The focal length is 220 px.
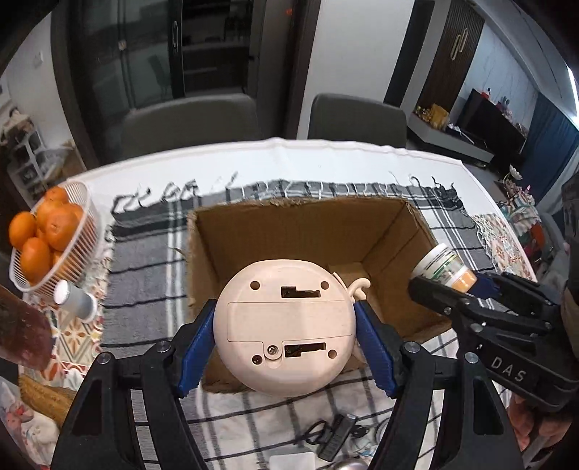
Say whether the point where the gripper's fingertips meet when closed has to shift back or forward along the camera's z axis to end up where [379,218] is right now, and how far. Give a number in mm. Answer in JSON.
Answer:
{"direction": "forward", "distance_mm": 107}

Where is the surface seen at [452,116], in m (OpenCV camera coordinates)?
(2.258, -1.754, 2.004)

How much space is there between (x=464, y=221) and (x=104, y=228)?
836 mm

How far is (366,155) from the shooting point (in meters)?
0.542

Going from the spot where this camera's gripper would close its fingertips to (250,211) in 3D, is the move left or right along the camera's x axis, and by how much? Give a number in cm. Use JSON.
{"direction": "left", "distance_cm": 3.1}

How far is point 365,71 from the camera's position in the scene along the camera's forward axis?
3.311 feet

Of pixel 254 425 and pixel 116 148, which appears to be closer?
pixel 254 425

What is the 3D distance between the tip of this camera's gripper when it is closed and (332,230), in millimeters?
132

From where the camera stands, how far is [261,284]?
98 millimetres

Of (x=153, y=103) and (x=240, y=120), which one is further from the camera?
(x=153, y=103)

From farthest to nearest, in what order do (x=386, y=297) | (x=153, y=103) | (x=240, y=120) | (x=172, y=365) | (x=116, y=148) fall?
(x=116, y=148)
(x=153, y=103)
(x=240, y=120)
(x=386, y=297)
(x=172, y=365)

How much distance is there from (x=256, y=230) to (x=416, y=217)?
17.4 centimetres

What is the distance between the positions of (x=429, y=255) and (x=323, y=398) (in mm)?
220

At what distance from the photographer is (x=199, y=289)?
16.3 centimetres

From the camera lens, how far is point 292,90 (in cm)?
110.1

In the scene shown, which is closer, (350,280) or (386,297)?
(386,297)

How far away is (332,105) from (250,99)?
24.3 cm

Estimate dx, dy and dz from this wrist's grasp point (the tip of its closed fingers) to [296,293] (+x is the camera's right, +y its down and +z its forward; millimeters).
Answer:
(5, -13, -30)

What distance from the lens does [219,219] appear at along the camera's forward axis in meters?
0.188

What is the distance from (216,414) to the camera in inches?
8.02

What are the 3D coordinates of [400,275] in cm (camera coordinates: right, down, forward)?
(14.4, 3.8, 25.6)

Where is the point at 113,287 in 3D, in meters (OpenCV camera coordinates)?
(-0.273, 0.065, 0.267)

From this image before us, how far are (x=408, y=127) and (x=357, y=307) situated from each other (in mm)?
3001

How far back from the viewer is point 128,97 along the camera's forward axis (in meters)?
0.881

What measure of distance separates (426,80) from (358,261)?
9.112ft

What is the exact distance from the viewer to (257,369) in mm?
81

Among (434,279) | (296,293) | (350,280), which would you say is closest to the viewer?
(296,293)
